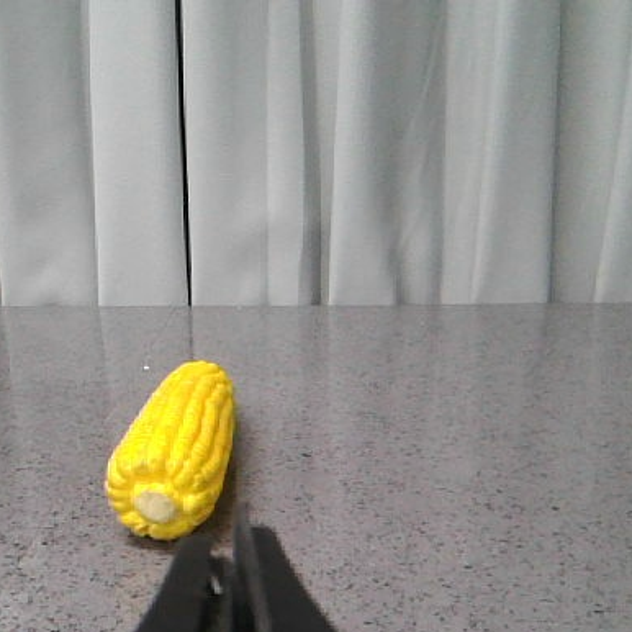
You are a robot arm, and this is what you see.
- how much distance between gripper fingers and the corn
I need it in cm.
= 23.6
